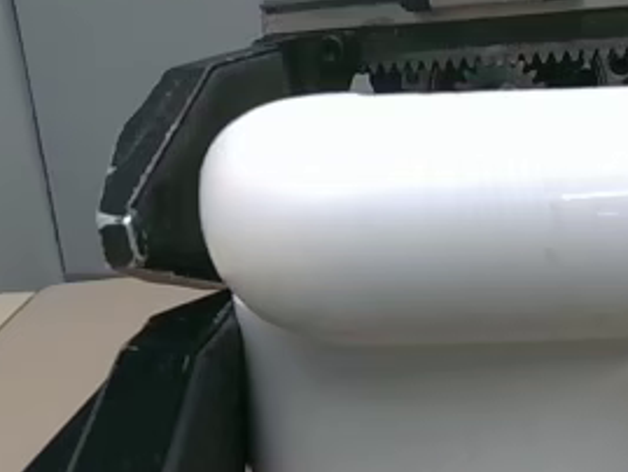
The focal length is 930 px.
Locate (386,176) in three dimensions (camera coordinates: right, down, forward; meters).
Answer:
(0.006, -0.005, 0.073)

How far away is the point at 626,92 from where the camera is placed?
0.075 m

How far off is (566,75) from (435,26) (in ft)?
0.074

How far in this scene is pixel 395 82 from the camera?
0.495 ft

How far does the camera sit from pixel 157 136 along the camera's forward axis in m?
0.105

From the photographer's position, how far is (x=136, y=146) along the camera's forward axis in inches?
4.13

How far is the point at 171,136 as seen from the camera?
105 millimetres

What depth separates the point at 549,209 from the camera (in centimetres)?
7.0

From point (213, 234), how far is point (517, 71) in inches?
3.13

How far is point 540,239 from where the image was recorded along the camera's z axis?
71 millimetres

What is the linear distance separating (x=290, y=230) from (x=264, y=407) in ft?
0.081

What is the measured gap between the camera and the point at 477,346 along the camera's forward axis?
0.083 metres

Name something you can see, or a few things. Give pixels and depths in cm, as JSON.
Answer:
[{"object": "white case", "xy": [510, 318], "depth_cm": 7.4}]

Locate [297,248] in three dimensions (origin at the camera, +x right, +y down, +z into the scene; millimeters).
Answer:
(-1, 1, 73)

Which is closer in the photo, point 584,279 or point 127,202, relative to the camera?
point 584,279

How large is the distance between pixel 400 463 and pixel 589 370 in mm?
20
